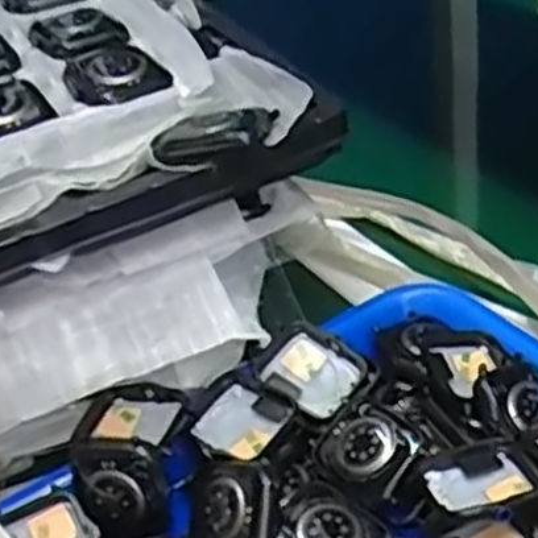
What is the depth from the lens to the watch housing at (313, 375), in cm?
41.6
